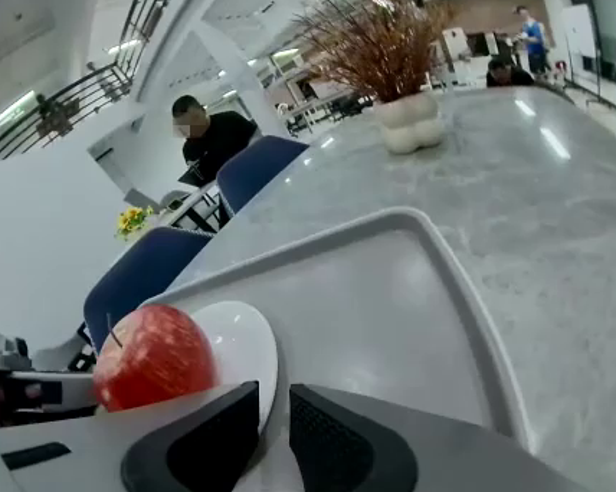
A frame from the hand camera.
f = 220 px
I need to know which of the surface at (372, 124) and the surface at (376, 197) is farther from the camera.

The surface at (372, 124).

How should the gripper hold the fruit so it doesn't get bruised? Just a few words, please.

Gently, around its sides

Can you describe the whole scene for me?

A gripper is reaching over a grey tray on a marbled table, with a red apple and a white plate at the left. A pale vase of dried brownish stems stands farther back on the table, next to blue chairs. Behind it is a bright indoor space with a few people, some yellow flowers and a railing up above.

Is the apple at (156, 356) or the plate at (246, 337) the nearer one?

The apple.

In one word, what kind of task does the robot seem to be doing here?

Manipulation

